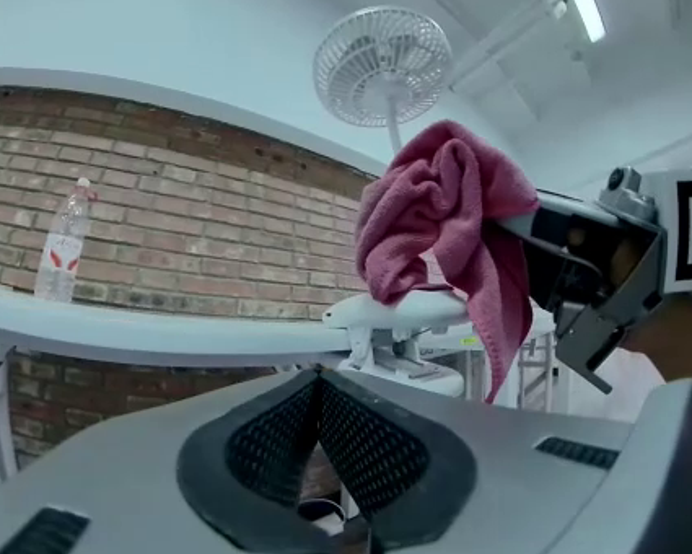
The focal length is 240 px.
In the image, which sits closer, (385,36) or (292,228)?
(385,36)

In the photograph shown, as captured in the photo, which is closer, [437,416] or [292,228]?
[437,416]

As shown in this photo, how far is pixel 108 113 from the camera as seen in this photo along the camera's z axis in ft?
1.624

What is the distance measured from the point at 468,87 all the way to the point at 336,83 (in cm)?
306.9

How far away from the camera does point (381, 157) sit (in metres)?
1.046

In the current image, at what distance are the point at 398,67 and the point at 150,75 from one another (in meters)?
0.860

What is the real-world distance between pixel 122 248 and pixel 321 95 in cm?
68.7

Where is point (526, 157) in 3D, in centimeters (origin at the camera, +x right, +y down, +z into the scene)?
(247.6, -153.8, 275.4)

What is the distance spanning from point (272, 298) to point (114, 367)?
0.507m

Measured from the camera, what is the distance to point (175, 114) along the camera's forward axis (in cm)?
64.2

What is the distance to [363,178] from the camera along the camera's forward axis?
3.739 feet

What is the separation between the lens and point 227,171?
2.441 feet

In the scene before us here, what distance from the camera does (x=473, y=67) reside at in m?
1.700

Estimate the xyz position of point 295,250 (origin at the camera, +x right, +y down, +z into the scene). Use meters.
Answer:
(-0.179, -0.095, 0.858)

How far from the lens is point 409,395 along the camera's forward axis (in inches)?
3.42

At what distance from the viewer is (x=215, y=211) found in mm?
704

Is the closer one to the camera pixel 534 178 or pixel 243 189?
pixel 243 189
